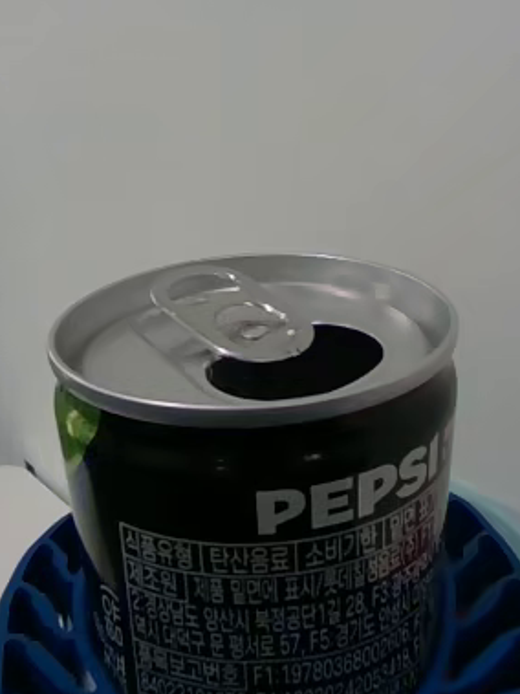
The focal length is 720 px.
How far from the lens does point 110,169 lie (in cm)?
48.8

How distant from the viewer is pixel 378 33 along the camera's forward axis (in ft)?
0.942

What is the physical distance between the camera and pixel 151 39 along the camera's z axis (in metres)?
0.404

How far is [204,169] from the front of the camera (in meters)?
0.408

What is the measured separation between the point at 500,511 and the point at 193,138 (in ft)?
0.831

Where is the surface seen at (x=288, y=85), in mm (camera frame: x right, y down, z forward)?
(14, -126, 335)

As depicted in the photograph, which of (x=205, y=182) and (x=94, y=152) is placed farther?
(x=94, y=152)

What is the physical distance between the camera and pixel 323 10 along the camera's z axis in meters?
0.303

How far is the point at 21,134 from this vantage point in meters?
0.578

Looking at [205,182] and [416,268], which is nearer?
[416,268]

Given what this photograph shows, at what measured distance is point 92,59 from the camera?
1.503 feet

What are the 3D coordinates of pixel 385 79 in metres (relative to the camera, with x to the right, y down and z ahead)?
(0.053, -0.113, 0.292)

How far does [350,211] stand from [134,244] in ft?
0.677

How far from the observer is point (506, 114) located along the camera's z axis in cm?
25.8

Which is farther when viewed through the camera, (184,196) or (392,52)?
(184,196)

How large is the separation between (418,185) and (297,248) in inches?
3.42

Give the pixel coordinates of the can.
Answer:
(260,480)

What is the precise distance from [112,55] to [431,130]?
0.245m
